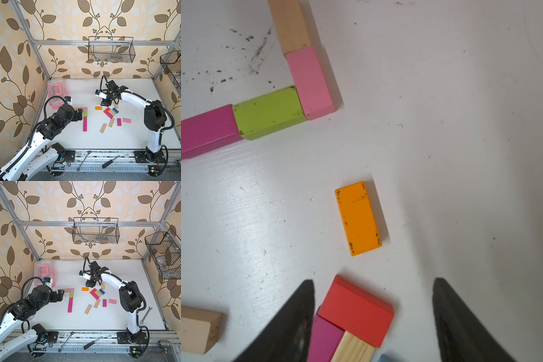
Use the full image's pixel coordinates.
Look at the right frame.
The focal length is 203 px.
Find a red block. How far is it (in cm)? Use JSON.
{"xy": [356, 310], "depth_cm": 17.8}
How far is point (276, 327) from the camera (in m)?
0.067
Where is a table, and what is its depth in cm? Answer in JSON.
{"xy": [516, 157], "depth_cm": 21.3}
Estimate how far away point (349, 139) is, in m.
0.205
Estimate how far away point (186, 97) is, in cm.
20.1
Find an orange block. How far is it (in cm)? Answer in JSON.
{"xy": [357, 218], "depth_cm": 18.4}
